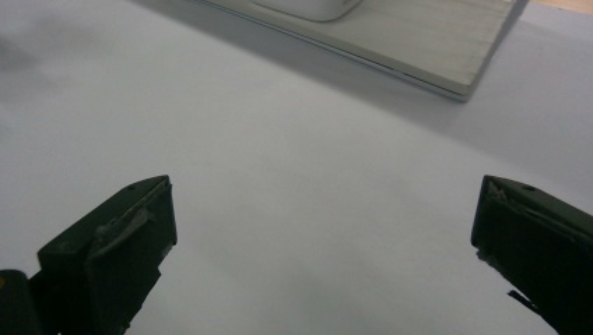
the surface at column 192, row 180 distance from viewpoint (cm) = 21
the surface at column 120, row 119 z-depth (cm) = 25
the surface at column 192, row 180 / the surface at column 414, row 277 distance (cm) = 15
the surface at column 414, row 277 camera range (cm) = 17
